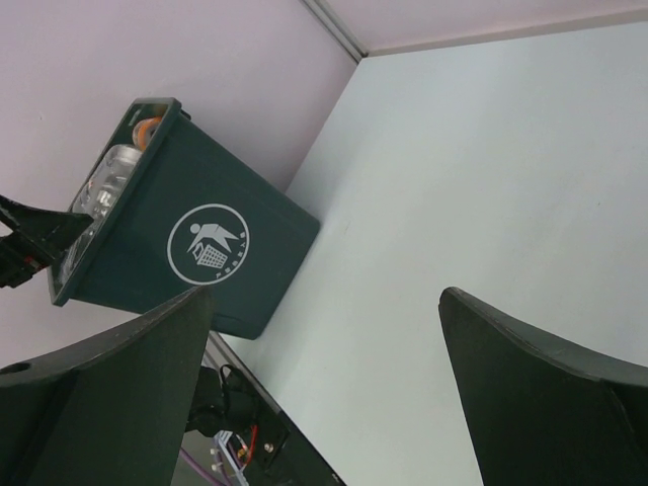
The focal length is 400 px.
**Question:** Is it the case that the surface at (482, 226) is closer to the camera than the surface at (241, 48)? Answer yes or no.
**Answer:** Yes.

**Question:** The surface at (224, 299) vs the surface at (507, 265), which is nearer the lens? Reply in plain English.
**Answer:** Of the surface at (224, 299) and the surface at (507, 265), the shallower in depth is the surface at (507, 265).

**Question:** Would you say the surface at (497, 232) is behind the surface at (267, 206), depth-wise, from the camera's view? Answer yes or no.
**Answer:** No.

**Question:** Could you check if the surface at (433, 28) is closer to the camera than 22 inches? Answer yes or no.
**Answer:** No.

